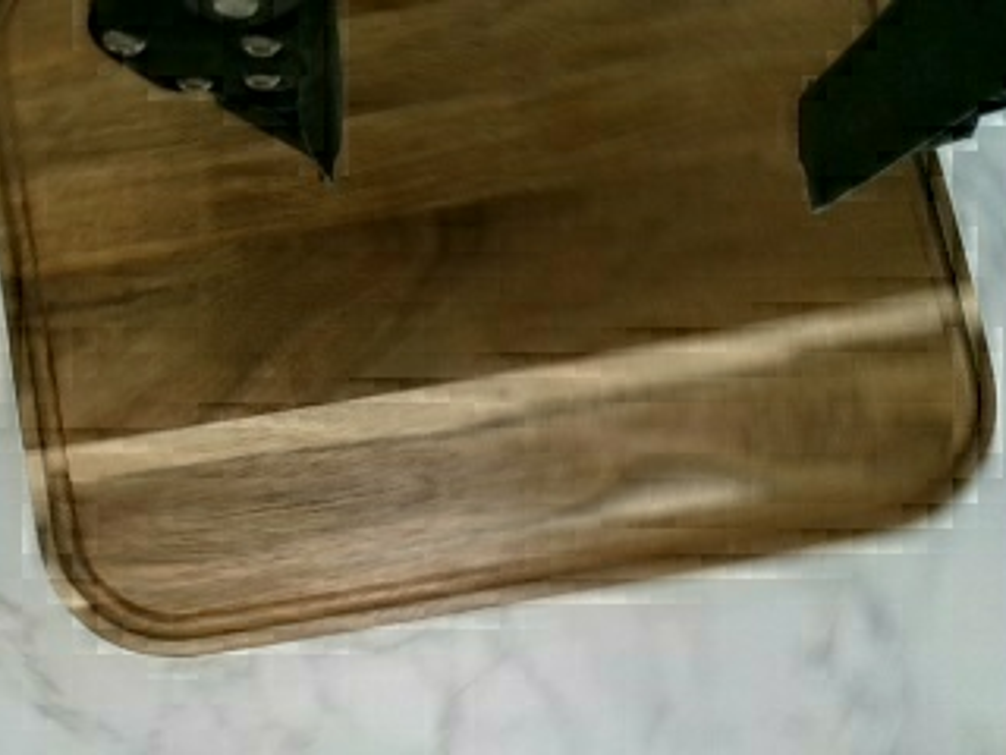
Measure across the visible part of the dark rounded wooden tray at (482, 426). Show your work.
Physical size ~ 40.4 cm
Edges: (7, 327), (982, 327)
Apparent size = 982 - 7 = 975 px
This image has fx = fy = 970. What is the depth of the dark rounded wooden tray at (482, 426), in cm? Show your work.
Distance from the camera = focal length * physical size / apparent size = 970 * 40.4 / 975 = 40.2 cm
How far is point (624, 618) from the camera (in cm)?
39.8
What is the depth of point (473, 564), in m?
0.387
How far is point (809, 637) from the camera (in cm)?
40.0
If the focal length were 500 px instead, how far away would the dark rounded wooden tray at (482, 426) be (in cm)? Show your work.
Distance from the camera = focal length * physical size / apparent size = 500 * 40.4 / 975 = 20.7 cm
